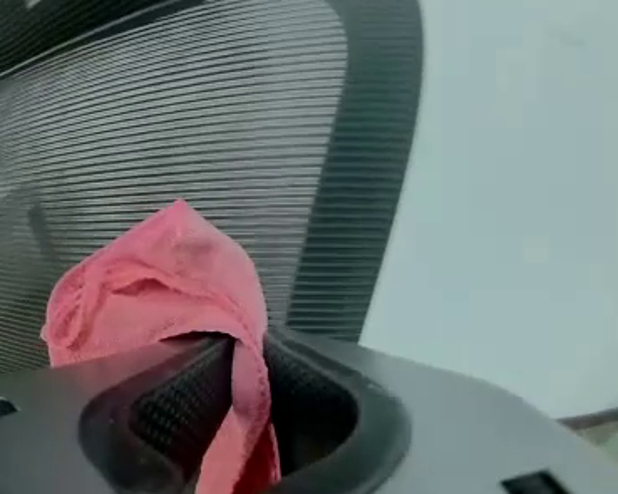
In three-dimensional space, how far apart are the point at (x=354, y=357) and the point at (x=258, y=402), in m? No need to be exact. About 0.05 metres
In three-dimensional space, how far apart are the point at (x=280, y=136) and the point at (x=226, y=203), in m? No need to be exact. About 0.04 metres
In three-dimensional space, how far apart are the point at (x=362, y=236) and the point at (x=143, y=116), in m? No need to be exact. About 0.14 metres
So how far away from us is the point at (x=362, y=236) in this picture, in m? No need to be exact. About 0.14 metres
